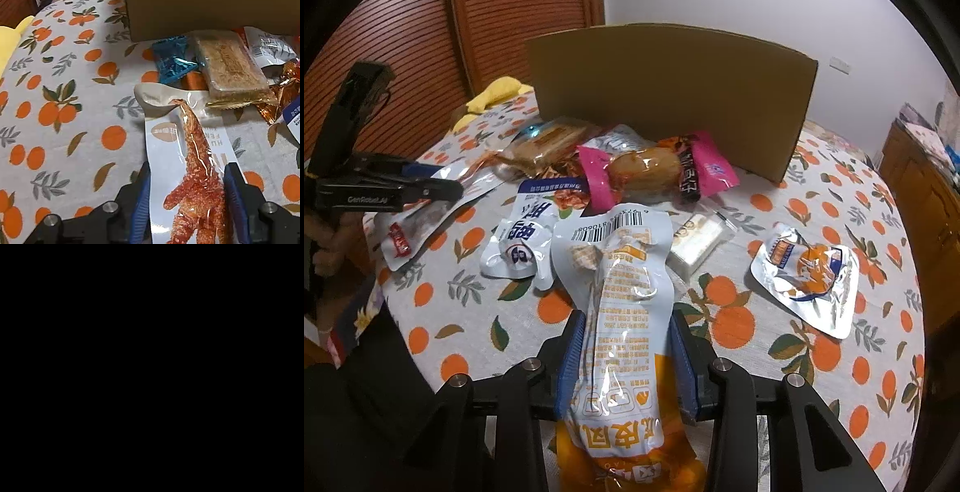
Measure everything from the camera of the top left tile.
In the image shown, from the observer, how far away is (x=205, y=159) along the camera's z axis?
127 mm

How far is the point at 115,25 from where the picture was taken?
0.800 feet

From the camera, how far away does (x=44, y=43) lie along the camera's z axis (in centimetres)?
24.4

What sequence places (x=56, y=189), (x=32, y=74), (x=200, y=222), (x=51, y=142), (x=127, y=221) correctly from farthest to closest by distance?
(x=32, y=74) > (x=51, y=142) > (x=56, y=189) > (x=200, y=222) > (x=127, y=221)

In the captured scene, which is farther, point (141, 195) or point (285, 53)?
point (285, 53)

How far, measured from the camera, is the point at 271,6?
0.176 m

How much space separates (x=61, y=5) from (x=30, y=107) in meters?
0.229

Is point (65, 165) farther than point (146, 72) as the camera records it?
No

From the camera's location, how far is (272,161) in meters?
0.133

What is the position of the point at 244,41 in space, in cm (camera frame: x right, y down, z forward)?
(10.0, -8.9, 19.6)

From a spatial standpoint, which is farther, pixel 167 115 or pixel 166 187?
pixel 167 115

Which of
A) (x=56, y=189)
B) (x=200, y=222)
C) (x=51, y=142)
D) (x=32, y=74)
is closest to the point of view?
(x=200, y=222)

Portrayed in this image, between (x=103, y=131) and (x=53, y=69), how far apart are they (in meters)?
0.109

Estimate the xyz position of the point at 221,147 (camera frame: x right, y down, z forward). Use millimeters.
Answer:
(49, 18, 137)

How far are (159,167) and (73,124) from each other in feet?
0.280

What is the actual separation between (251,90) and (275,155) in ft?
0.181

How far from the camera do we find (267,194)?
0.121 meters

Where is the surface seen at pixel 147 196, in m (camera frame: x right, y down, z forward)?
(-0.002, 0.038, 0.101)

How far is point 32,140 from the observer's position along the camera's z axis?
0.165m

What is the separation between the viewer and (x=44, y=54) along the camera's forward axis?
0.231 m

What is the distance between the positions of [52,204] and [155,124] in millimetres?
100

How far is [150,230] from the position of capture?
11.6cm
